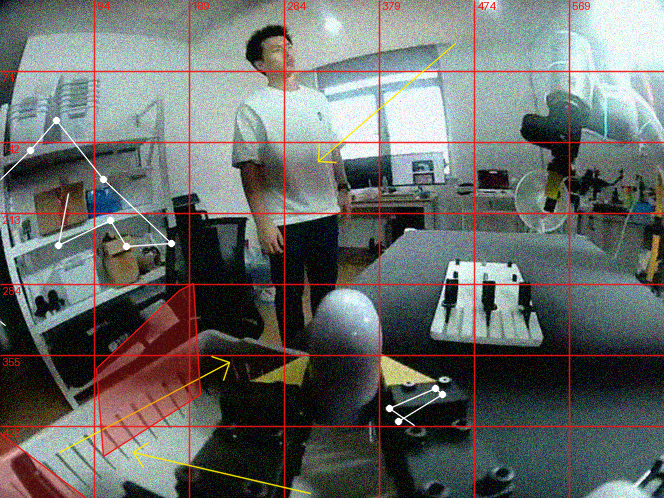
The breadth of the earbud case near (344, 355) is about 0.024 m.
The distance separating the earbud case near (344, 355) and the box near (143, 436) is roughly 0.247 m.
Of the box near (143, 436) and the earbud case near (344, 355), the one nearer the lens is the earbud case.
